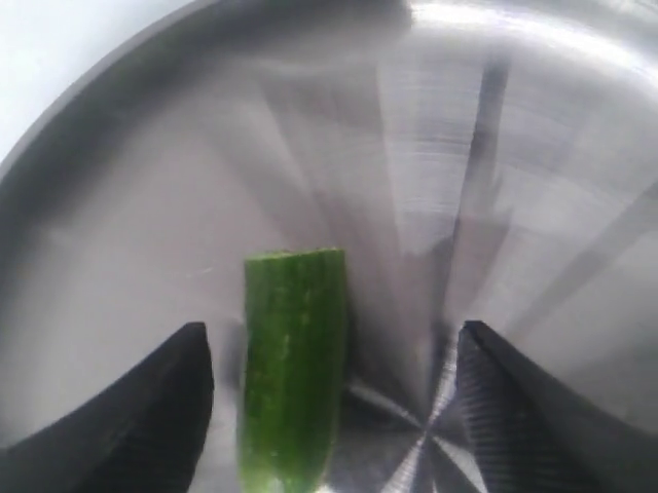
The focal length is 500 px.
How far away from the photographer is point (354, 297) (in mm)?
137

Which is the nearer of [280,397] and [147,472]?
[147,472]

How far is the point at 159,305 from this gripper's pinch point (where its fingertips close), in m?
0.055

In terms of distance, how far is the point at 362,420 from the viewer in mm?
134

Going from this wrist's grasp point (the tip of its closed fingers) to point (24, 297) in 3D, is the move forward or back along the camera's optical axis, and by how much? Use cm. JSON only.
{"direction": "forward", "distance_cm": 2.3}

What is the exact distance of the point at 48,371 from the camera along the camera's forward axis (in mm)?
141

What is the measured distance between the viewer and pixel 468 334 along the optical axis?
108 mm

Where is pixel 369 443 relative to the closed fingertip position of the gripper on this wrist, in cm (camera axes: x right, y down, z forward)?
(0.9, 2.5, 1.3)

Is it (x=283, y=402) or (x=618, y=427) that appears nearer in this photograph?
(x=618, y=427)

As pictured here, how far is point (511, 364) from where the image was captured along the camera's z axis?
93 millimetres

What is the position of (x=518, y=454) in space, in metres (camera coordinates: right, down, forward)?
(0.031, 0.038, 0.084)

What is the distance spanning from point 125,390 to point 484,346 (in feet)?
0.218

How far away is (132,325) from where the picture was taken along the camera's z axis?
0.142m

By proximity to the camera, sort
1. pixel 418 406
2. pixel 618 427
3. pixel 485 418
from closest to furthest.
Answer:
pixel 618 427, pixel 485 418, pixel 418 406

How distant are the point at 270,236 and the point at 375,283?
0.032 m

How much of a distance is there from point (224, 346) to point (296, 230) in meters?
0.037

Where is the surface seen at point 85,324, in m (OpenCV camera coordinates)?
(-0.068, 0.028, 0.143)

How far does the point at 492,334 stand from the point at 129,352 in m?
0.097

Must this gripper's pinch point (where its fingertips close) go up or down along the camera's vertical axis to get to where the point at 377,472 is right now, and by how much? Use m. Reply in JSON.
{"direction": "down", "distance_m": 0.032}

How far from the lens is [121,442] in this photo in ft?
0.235

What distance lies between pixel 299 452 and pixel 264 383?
17 millimetres

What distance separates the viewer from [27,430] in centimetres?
13.6

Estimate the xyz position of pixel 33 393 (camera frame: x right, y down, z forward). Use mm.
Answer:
(-85, 49, 147)

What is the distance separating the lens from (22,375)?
14.0 centimetres

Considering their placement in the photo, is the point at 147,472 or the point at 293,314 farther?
the point at 293,314

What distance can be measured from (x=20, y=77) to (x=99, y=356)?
0.095 m

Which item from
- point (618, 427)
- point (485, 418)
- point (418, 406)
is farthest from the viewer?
point (418, 406)
